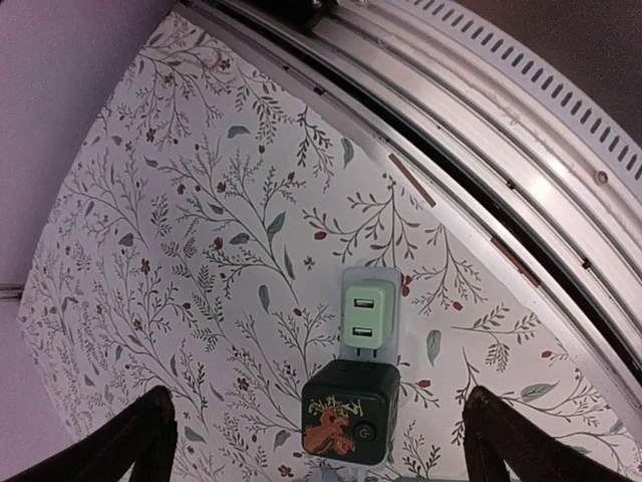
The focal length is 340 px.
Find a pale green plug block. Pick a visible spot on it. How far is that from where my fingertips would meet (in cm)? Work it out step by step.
Where the fingertips would meet: pixel (319, 413), depth ≈ 9.3 cm
Pale green plug block: pixel (368, 310), depth ≈ 20.4 cm
Ahead = object depth − fingertip depth = 20.4 − 9.3 = 11.1 cm
Right of the fingertips ≈ 3.0 cm
Down from the fingertips ≈ -0.7 cm
Straight-line distance = √(ahead² + right² + down²) = √(11.1² + 3.0² + (-0.7)²) = 11.5 cm
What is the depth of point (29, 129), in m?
0.406
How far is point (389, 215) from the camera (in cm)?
27.3
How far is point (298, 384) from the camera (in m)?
0.294
